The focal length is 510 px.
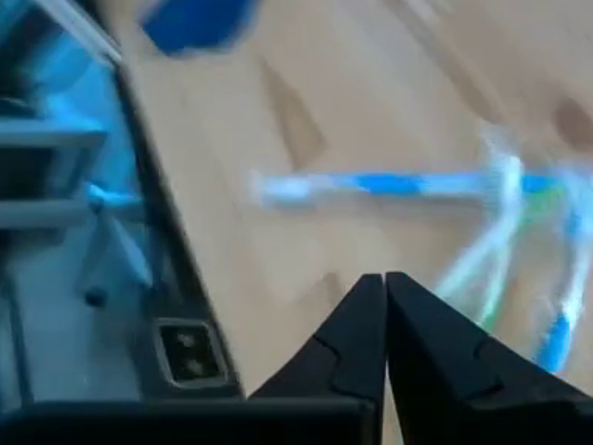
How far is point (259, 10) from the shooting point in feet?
1.318

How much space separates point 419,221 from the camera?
282 millimetres

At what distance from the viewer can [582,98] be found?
244 mm

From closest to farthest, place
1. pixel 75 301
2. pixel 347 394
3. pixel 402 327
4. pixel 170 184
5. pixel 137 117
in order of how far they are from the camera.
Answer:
pixel 347 394 < pixel 402 327 < pixel 170 184 < pixel 137 117 < pixel 75 301

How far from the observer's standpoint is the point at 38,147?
1130 mm

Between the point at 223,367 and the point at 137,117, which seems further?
the point at 137,117

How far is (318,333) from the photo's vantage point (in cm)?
7.6

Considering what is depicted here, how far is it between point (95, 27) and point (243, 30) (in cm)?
18.8

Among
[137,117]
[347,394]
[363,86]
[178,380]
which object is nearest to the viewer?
[347,394]

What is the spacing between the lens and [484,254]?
24.4cm

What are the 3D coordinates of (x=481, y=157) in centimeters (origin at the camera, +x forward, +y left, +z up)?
(26.9, -10.2, 3.6)

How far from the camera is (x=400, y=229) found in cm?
28.7

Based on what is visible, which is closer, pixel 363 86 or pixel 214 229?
pixel 363 86

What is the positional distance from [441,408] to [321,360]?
0.054 ft

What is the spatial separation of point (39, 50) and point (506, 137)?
0.536 metres

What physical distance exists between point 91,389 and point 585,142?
179.2 cm

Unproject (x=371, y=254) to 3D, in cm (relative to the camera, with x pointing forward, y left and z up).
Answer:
(29.5, -4.4, -1.9)

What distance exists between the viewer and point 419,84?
302mm

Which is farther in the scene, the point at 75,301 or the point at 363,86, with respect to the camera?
the point at 75,301

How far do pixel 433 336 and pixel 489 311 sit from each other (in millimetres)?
186

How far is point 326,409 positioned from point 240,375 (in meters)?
0.309

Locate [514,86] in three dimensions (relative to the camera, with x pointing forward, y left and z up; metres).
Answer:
(0.266, -0.121, 0.075)

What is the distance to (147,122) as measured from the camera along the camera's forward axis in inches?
17.76
